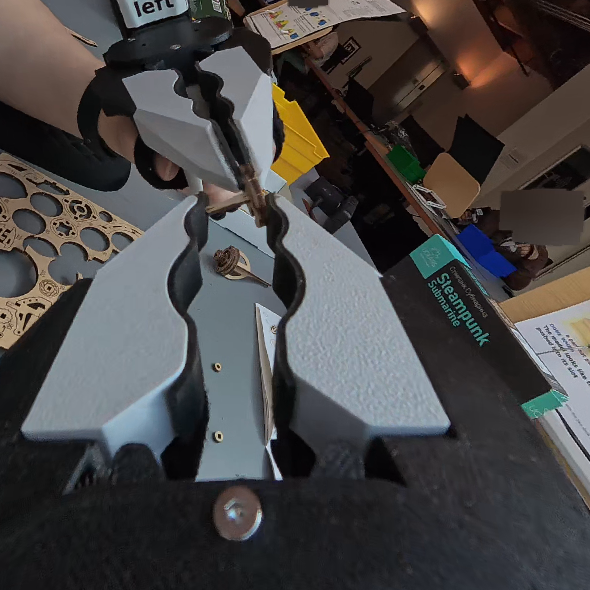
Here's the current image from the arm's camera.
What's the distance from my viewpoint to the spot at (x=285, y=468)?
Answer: Somewhere near 13.1 inches.
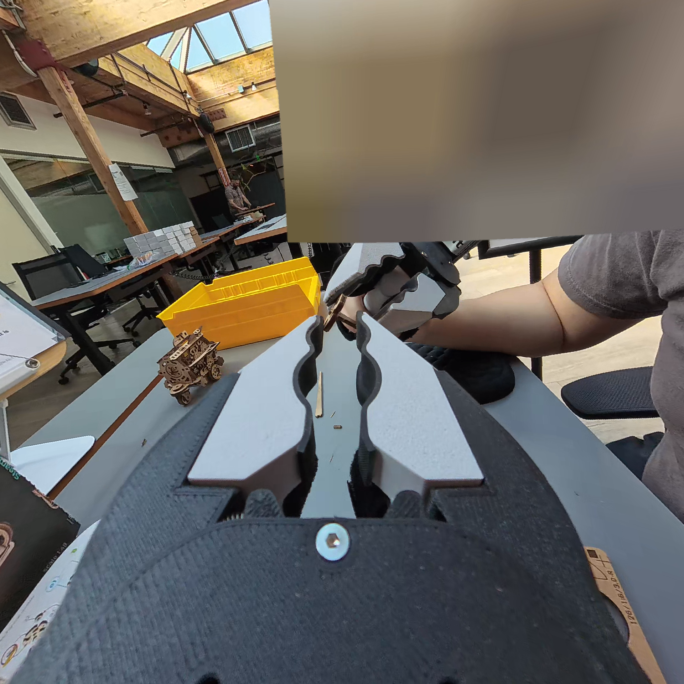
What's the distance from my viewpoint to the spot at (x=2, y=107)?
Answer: Somewhere near 152.2 inches.
